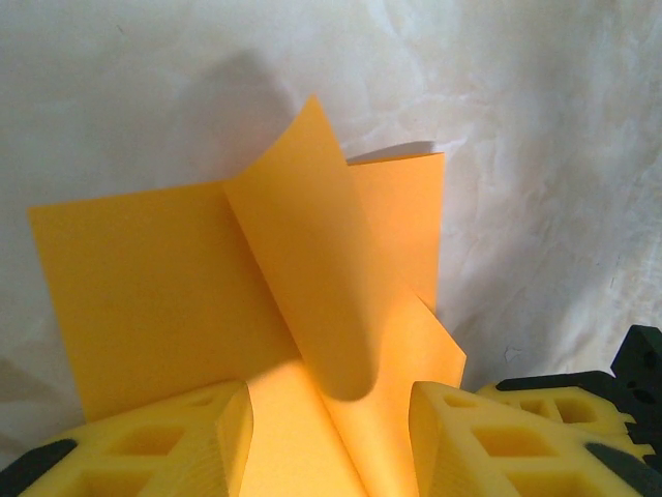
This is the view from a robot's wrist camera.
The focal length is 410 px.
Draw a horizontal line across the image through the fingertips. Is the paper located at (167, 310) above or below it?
above
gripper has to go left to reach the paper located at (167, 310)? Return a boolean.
true
